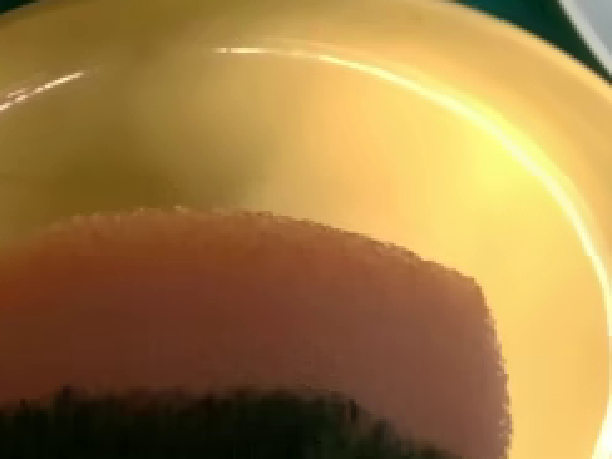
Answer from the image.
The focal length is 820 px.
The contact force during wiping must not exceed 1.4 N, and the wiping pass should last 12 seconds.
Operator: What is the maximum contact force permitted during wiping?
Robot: 1.4 N
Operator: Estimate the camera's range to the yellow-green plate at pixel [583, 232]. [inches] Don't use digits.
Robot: six inches
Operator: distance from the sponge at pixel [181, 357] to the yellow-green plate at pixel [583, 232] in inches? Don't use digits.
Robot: four inches
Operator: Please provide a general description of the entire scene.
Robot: A close view shows a pinkish sponge with a dark, rough layer in front of a glossy yellow dish. Bright light reflects along the curve of the dish. A dark teal background and part of a pale object are visible at the upper right.
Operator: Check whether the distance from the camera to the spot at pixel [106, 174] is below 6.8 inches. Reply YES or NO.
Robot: YES
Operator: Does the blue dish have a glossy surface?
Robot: The dish is glossy, but yellow.
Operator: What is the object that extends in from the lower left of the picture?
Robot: A sponge with a dark, rough layer.
